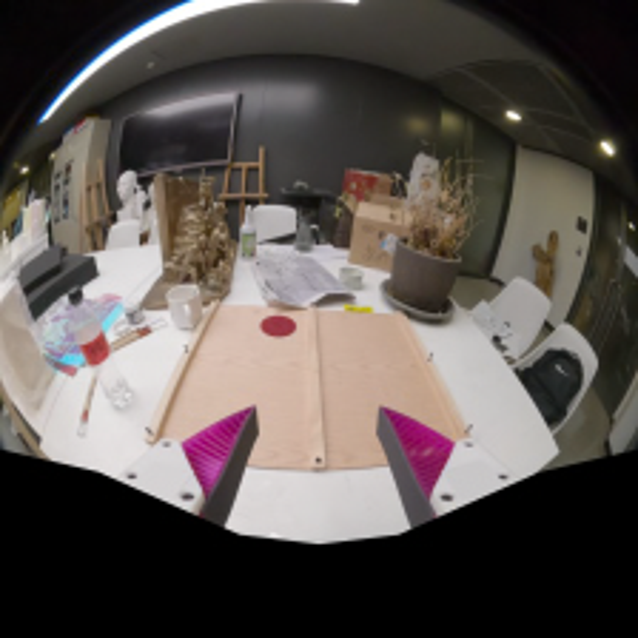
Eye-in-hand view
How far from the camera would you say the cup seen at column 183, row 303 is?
0.52 m.
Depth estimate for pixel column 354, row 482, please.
0.31 m.
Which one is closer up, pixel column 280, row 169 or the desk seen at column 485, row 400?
The desk seen at column 485, row 400.
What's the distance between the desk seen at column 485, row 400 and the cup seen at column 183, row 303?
0.74 m.
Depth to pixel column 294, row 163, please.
2.15 m.
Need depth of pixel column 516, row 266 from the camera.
3.43 m.
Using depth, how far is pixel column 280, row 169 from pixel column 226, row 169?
0.56 m.
